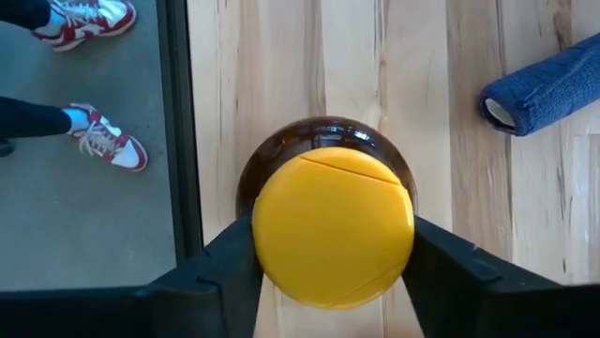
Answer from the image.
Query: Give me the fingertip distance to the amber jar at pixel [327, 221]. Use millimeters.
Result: 25 millimetres.
